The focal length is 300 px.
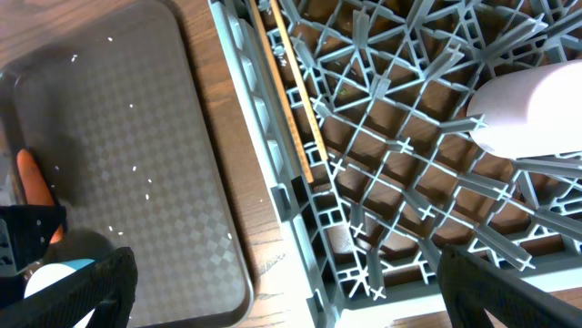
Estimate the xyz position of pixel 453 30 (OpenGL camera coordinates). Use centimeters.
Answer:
(15.9, 12.7, -28.2)

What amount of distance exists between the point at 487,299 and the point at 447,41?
269mm

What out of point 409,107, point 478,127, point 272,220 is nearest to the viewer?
point 478,127

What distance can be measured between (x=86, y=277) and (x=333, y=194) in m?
0.27

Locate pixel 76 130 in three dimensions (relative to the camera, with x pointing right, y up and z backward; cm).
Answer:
(-28.8, 4.3, -39.8)

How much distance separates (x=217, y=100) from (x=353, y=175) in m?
0.18

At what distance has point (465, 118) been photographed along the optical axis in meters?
0.23

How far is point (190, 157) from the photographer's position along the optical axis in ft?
1.19

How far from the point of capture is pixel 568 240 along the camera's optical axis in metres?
0.27

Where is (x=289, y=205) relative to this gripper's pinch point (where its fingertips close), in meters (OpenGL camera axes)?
(0.001, -0.002, -0.158)

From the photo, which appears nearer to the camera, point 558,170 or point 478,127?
point 478,127

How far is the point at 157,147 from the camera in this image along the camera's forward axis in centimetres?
37.1

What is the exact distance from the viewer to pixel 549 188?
0.903ft

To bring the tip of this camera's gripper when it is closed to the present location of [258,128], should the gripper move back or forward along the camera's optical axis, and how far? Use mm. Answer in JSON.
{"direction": "forward", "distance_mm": 147}

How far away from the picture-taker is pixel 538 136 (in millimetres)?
194

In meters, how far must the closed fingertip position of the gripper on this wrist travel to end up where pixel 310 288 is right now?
0.16

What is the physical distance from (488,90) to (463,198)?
0.360ft

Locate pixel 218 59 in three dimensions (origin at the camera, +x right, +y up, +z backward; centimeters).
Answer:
(-8.2, 12.1, -34.9)

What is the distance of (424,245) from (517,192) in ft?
0.33

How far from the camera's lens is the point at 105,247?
1.312ft

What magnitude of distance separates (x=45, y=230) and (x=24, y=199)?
0.419 ft

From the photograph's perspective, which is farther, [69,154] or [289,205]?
[69,154]

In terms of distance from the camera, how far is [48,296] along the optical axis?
0.209ft

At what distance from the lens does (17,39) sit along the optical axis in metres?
0.41

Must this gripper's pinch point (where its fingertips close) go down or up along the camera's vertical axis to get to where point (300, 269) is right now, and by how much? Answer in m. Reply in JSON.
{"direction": "down", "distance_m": 0.052}

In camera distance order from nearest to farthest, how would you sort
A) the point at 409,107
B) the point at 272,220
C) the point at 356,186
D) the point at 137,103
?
the point at 409,107, the point at 356,186, the point at 272,220, the point at 137,103

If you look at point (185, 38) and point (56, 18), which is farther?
point (56, 18)
